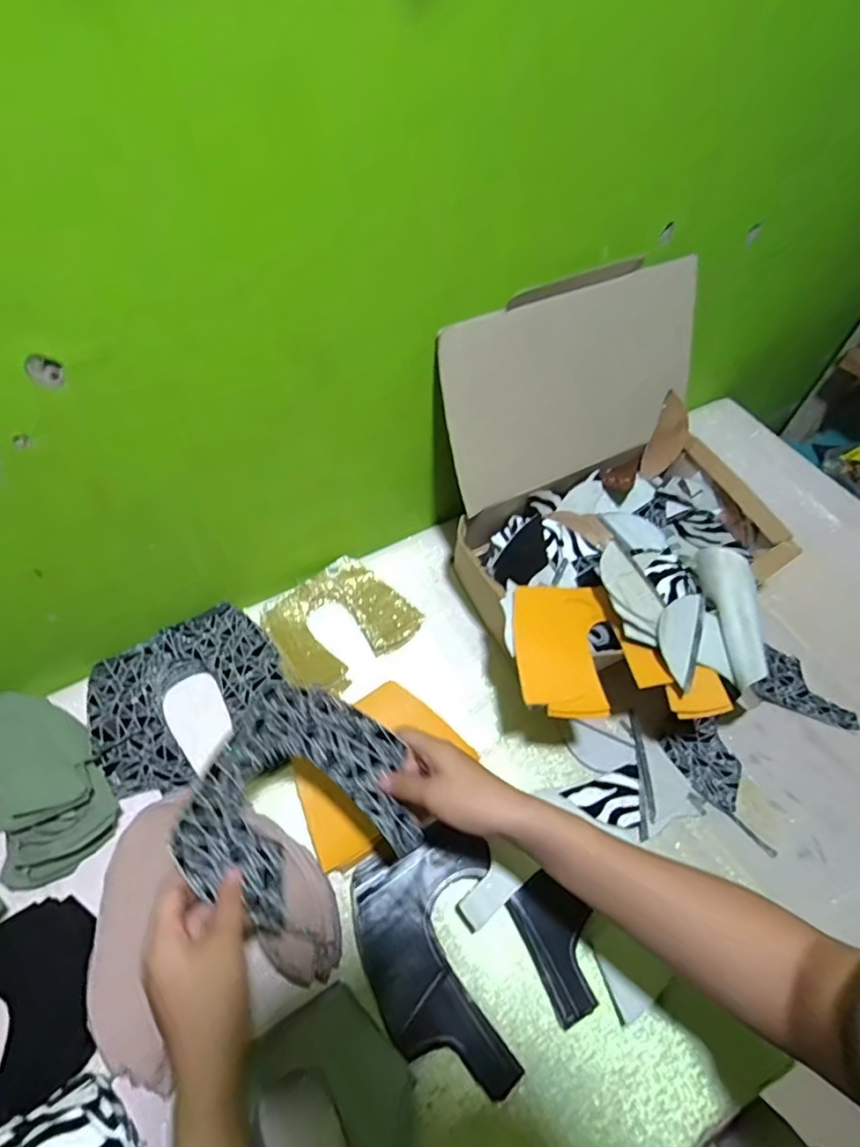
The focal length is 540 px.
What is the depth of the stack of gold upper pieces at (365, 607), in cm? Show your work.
Endpoints: (289, 677), (398, 592)
Physical span: about 15.9 cm
Span in the image = sqrt((398 - 289)^2 + (677 - 592)^2) = 138 px
Depth = focal length * physical span / span in the image = 540 * 15.9 / 138 = 62.2 cm
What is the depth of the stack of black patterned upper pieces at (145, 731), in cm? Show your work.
Endpoints: (93, 748), (278, 653)
Physical span: about 21.6 cm
Span in the image = sqrt((278 - 93)^2 + (748 - 653)^2) = 208 px
Depth = focal length * physical span / span in the image = 540 * 21.6 / 208 = 56.1 cm
